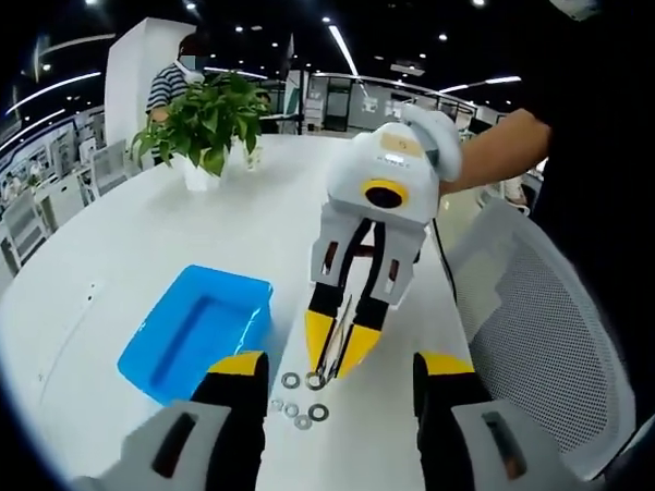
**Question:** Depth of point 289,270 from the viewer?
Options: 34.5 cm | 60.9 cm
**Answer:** 34.5 cm

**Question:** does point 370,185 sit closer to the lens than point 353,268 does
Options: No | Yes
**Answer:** Yes

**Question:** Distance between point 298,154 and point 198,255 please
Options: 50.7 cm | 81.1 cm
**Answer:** 81.1 cm

